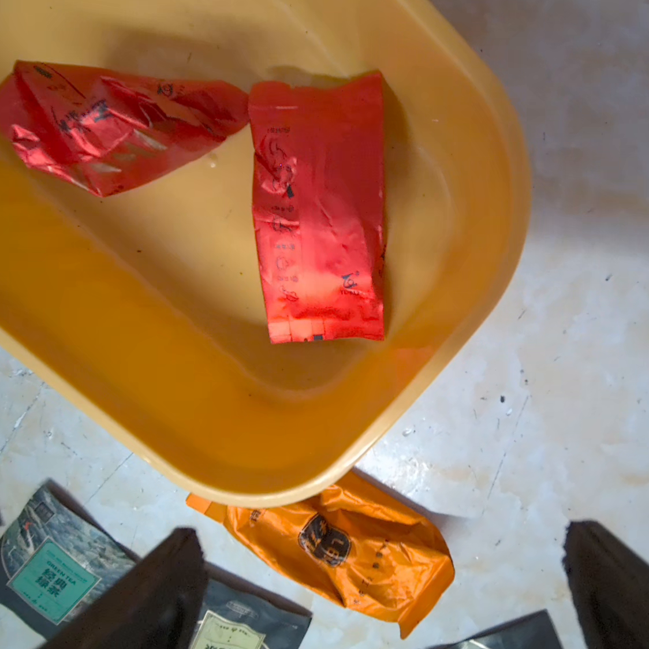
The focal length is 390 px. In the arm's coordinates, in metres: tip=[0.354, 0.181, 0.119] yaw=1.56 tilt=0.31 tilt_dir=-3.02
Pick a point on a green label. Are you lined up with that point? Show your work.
Green label: pixel (53, 582)
Going straight down, the gripper lands at: (390, 406)
Offset right in the picture ≈ -0.201 m
Offset up in the picture ≈ -0.108 m
Picture right, in the arm's axes = (cos(yaw), sin(yaw)) = (cos(1.56), sin(1.56)) = (0.011, 1.000)
Picture up, in the arm's axes = (-sin(yaw), cos(yaw)) = (-1.000, 0.011)
Move = offset right × picture right + offset up × picture up = -0.201 × (0.011, 1.000) + (-0.108) × (-1.000, 0.011) = (0.106, -0.202) m
Target = tip + move = (0.354, 0.181) + (0.106, -0.202) = (0.460, -0.021) m
Distance to move = √(0.106² + (-0.202)²) = 0.228 m
Lined up (within 0.02 m)? 0.228 ≥ 0.02, so no
